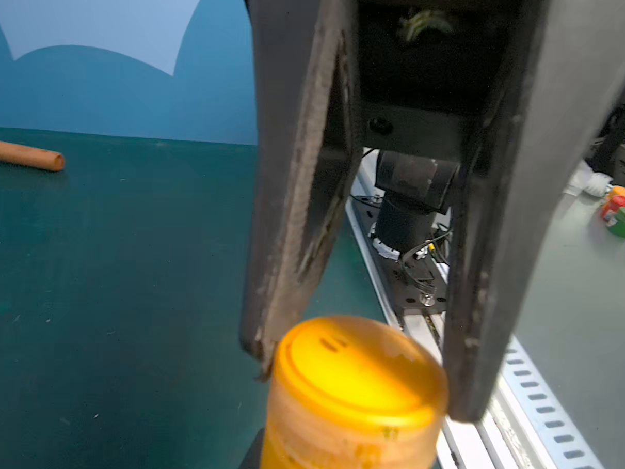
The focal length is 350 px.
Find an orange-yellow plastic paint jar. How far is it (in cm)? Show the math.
Position in the image: (359, 388)
Edge pixels: (267, 411), (439, 433)
Apparent size = √((439 - 267)² + (433 - 411)²) = 173 px
Physical size ≈ 3.1 cm
Distance from the camera = focal length × physical size / apparent size = 350 × 3.1 / 173 = 6.3 cm
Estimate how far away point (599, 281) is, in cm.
45.3
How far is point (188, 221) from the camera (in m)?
0.39
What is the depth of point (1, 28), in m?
0.44
